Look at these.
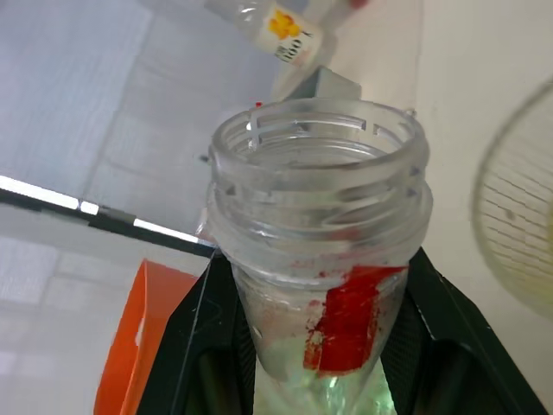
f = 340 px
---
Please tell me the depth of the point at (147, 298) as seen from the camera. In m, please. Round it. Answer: 0.28 m
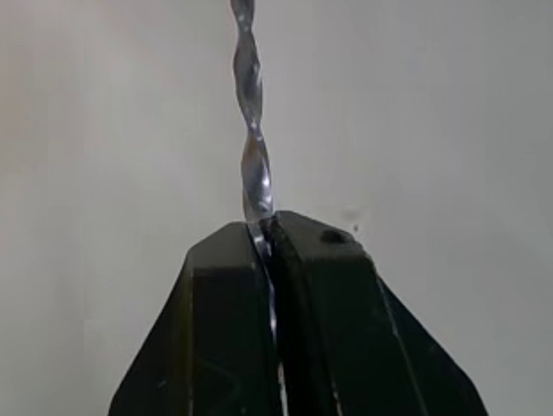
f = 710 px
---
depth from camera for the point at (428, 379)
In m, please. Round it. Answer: 0.07 m
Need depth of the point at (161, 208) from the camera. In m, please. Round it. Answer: 0.15 m
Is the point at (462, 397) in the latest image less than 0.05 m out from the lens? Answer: no
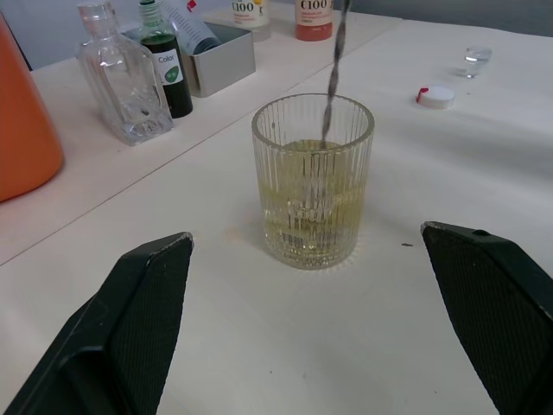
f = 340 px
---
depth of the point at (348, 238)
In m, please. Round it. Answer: 0.23 m
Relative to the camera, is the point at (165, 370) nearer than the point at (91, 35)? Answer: yes
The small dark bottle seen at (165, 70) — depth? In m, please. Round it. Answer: 0.36 m
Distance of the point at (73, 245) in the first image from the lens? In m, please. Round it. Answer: 0.56 m
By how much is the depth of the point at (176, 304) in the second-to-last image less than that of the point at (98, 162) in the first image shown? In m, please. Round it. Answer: 0.61 m
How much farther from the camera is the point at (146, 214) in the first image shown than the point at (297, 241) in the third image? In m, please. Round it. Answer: 0.49 m
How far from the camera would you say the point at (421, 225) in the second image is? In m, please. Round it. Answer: 0.15 m
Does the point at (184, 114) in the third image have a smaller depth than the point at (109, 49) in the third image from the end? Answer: yes
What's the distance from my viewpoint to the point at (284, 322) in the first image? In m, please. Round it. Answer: 0.06 m
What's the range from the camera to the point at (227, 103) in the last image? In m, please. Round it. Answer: 0.42 m
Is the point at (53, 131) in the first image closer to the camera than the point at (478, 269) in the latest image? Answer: no
